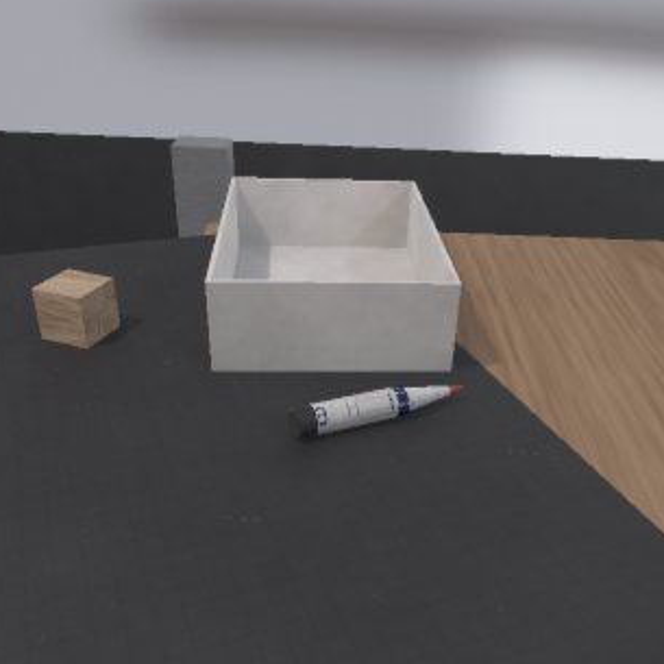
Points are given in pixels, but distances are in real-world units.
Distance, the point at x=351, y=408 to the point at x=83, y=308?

19 cm

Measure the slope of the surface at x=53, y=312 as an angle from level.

90°

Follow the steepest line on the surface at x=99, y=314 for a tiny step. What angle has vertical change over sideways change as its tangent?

90°

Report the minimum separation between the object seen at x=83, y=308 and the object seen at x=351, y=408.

16 cm

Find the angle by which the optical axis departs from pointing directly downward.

63°

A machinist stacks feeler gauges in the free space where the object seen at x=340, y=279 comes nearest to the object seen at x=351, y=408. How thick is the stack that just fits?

3 cm

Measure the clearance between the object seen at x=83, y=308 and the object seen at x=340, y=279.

7 cm

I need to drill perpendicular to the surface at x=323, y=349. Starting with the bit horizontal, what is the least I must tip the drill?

0°

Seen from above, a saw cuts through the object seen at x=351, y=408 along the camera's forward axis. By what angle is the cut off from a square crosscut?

23°

